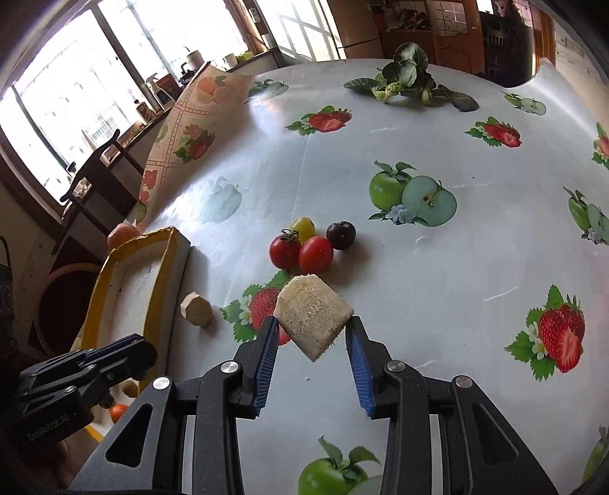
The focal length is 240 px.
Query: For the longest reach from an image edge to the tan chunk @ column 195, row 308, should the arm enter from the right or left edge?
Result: right
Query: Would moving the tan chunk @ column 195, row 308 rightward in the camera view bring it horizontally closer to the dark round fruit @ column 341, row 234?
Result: yes
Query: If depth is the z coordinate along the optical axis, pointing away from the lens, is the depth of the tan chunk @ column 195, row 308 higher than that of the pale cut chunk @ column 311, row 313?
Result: yes
